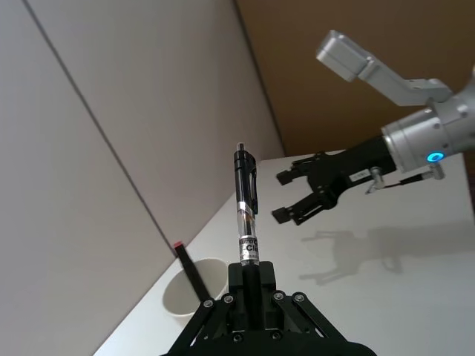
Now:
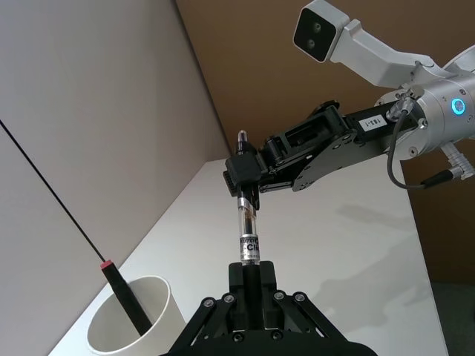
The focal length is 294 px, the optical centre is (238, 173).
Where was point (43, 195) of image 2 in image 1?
[125, 184]
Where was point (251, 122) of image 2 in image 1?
[308, 122]
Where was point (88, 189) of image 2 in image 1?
[160, 181]
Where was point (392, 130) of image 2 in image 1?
moved
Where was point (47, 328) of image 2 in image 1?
[126, 295]
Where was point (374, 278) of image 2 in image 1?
[425, 280]
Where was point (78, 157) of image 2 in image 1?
[153, 152]
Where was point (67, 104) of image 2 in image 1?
[146, 107]
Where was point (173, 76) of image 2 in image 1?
[235, 79]
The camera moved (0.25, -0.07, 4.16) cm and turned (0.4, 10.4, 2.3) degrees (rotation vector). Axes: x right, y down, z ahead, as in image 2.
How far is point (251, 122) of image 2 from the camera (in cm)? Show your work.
Match in image 1: (308, 122)
Lens distortion: small
Corrected for the turn = (308, 122) rotated by (-0.4, -10.4, -2.3) degrees = (251, 124)
Parallax in y = 124 - 122 = 2 px, too small to triangulate
Depth ~ 87.9 cm
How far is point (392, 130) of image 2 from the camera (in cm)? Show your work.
Match in image 1: it moved, so can't triangulate
Depth ~ 20.6 cm
